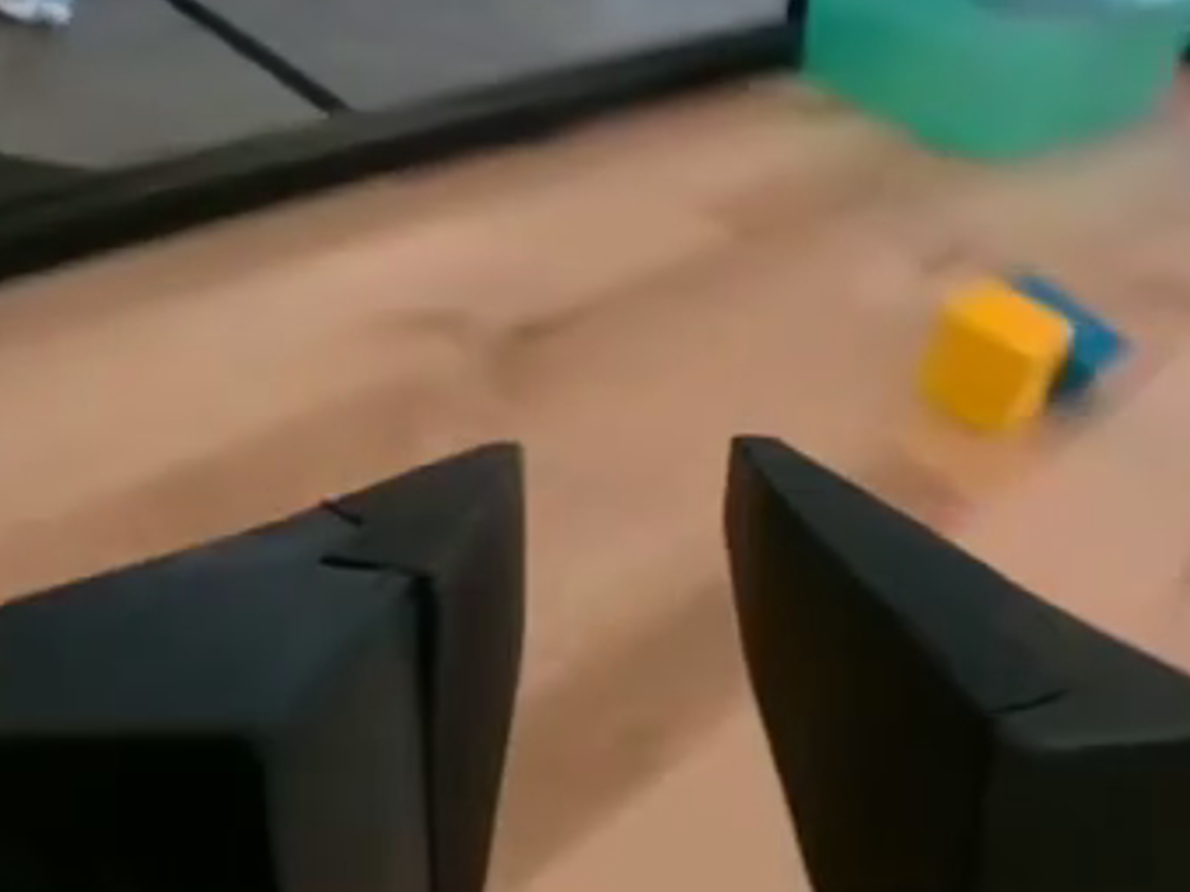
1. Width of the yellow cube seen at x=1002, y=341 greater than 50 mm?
No
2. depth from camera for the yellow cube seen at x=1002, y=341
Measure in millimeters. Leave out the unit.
321
